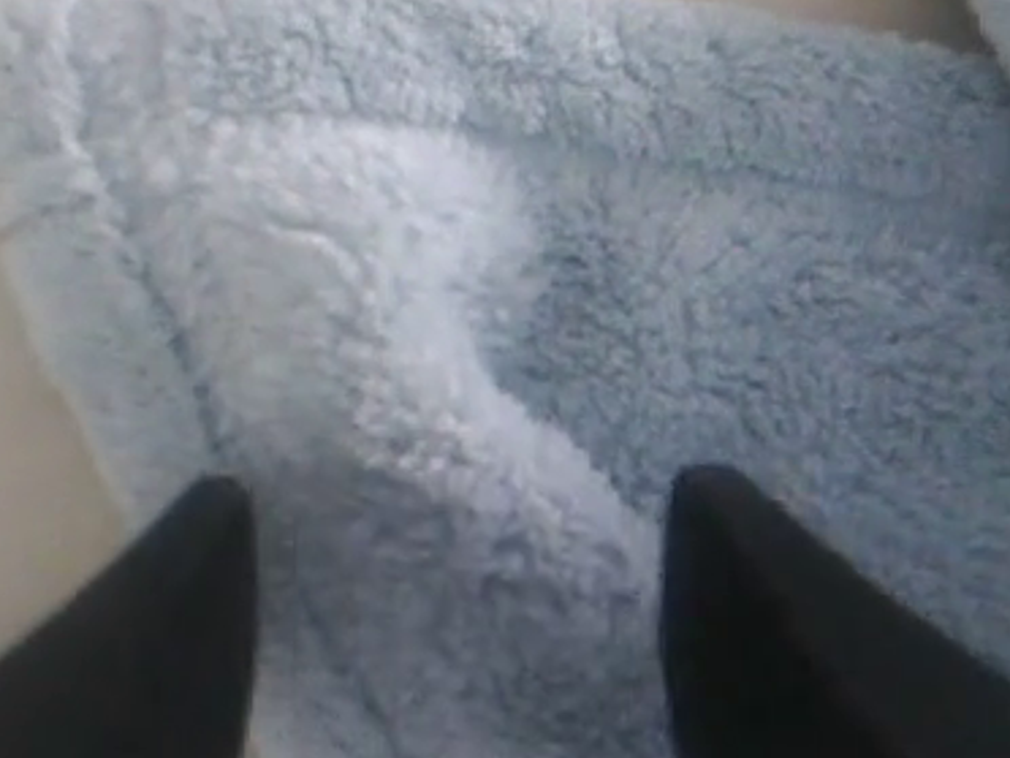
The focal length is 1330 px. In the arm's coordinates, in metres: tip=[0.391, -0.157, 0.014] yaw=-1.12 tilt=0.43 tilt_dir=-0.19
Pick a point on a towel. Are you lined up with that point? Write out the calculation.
Towel: pixel (446, 251)
Where the gripper would land: (446, 596)
Gap right in the image ≈ 0.000 m
Gap up in the image ≈ 0.033 m
Image right, in the arm's axes = (cos(yaw), sin(yaw)) = (cos(-1.12), sin(-1.12)) = (0.436, -0.900)
Image up, in the arm's axes = (-sin(yaw), cos(yaw)) = (0.900, 0.436)
Move = gap right × image right + gap up × image up = 0.000 × (0.436, -0.900) + 0.033 × (0.900, 0.436) = (0.030, 0.014) m
Target = tip + move = (0.391, -0.157) + (0.030, 0.014) = (0.421, -0.143) m
Length of the move = √(0.030² + 0.014²) = 0.033 m
Lined up (within 0.02 m)? 0.033 ≥ 0.02, so no
